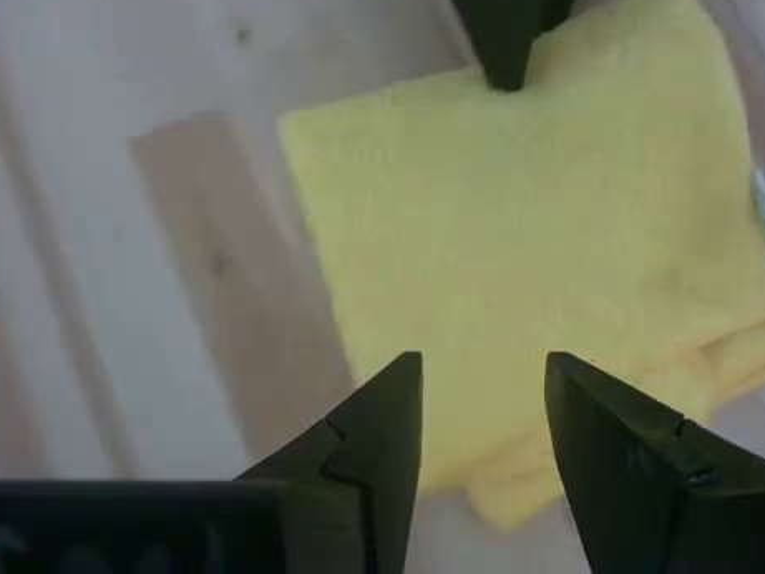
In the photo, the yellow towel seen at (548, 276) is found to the right of the gripper.
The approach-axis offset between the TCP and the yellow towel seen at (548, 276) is 0.09 meters.
